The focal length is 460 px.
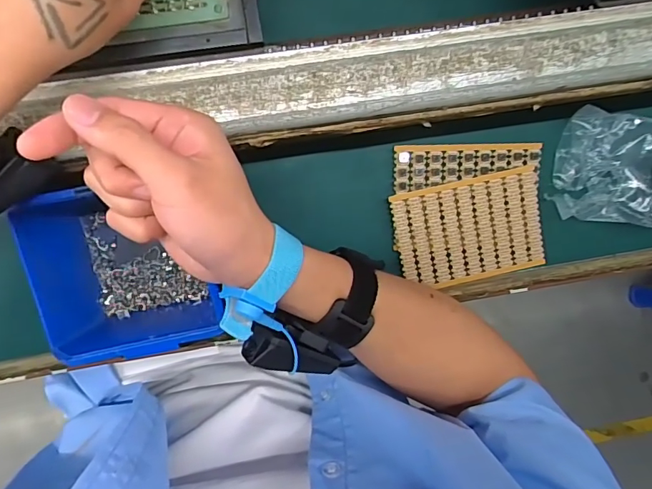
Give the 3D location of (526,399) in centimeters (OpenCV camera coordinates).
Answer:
(14.1, 10.9, 32.0)

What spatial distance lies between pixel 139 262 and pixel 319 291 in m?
0.179

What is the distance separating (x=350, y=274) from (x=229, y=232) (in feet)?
0.294

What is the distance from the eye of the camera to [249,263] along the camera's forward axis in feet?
0.836

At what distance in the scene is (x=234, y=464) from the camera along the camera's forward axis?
1.154 feet

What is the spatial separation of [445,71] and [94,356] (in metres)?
0.314

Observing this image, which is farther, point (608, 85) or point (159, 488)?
point (608, 85)

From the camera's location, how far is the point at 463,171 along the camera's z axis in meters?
0.383

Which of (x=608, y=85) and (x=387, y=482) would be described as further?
(x=608, y=85)

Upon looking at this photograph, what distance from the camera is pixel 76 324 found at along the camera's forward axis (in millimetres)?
360

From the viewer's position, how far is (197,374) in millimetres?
437

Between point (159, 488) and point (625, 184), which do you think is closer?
point (159, 488)

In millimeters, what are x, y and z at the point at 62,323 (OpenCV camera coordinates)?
(-198, 59, 351)

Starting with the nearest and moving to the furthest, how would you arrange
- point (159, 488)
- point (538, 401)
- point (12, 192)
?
point (159, 488) → point (12, 192) → point (538, 401)

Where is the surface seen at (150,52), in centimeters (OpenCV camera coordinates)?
(-11.6, -12.7, 30.6)

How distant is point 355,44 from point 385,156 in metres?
0.098

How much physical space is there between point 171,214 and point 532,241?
303 mm

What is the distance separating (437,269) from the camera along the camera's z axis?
394 millimetres

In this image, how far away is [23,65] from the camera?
23.2 centimetres

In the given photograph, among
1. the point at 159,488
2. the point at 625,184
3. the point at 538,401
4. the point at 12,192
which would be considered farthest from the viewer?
the point at 625,184

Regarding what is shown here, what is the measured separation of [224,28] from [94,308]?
0.237 meters

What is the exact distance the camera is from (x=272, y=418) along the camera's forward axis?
0.373m

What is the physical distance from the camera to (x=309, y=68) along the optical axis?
0.999ft
